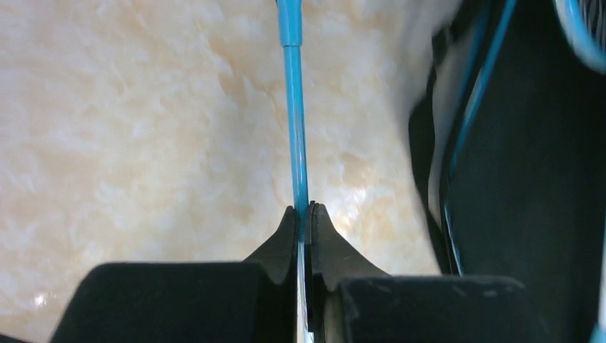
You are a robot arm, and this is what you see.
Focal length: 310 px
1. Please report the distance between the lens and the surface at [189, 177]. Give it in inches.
8.9 inches
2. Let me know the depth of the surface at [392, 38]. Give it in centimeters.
22.5 centimeters
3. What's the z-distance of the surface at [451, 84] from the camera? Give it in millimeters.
239 millimeters
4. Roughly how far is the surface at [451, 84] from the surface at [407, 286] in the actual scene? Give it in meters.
0.240 meters
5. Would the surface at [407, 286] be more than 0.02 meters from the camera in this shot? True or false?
True
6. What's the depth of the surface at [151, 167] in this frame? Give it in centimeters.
22.1 centimeters
